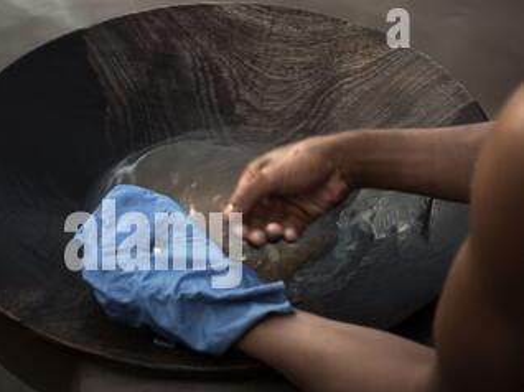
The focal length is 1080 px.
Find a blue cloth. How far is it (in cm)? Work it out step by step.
Pixel: (173, 285)
Endpoints: (86, 223), (252, 325)
Span in pixels = sqrt((252 - 86)^2 + (325 - 223)^2) = 195 px
Real span: about 22.0 cm
Distance from the camera = focal length * real span / span in pixels = 1080 * 22.0 / 195 = 121.8 cm
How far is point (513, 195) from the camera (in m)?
0.897
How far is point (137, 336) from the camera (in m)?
1.241
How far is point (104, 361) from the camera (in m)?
1.215
